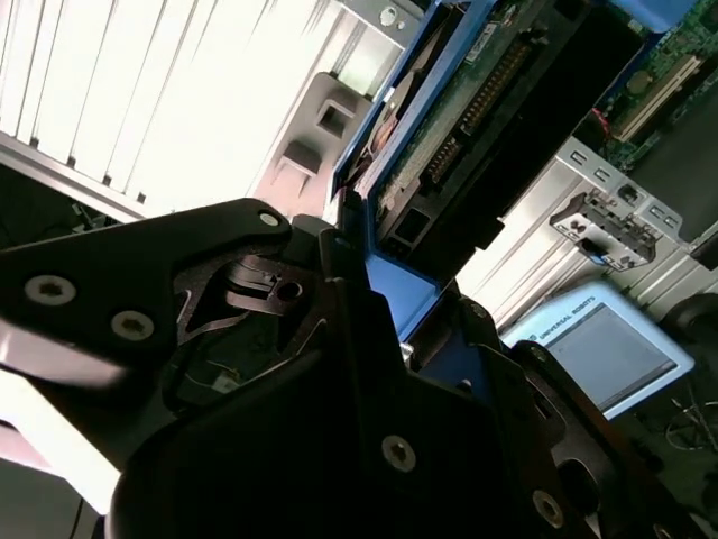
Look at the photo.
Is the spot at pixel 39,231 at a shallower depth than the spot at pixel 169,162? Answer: Nope.
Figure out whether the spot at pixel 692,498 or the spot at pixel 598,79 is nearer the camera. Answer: spot at pixel 598,79
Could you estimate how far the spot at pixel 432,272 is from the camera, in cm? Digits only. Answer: 13.6
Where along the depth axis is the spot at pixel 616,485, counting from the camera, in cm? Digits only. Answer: 9.2
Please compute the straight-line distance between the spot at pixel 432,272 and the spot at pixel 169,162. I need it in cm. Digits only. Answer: 42.6
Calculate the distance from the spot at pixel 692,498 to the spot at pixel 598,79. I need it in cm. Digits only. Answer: 265.9
